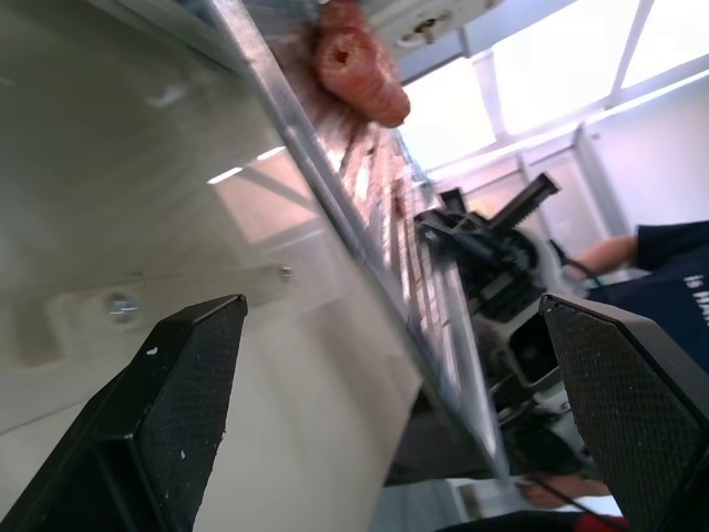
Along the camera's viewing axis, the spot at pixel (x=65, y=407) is 13cm out.
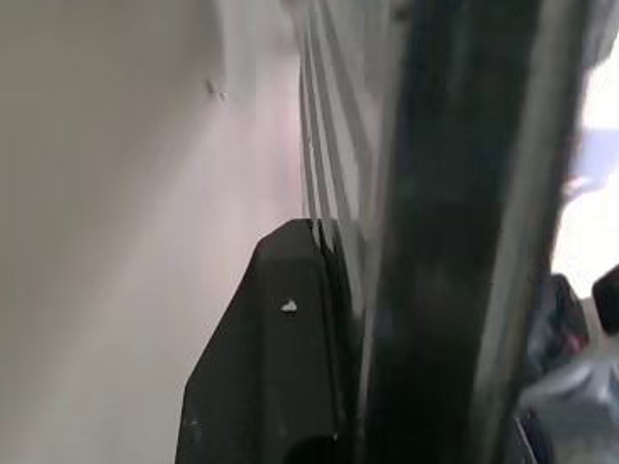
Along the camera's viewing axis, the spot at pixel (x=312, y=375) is 7cm out.
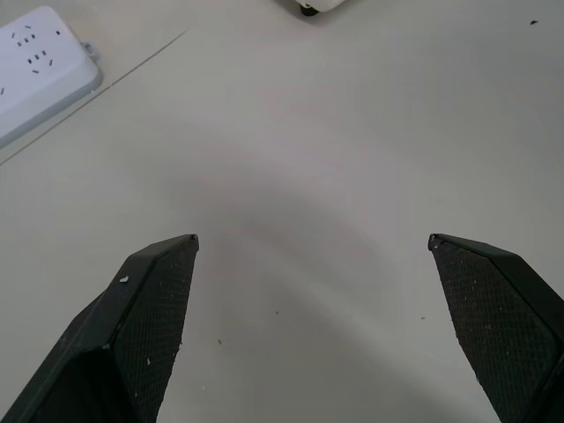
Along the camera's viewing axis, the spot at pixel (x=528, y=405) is 6cm out.
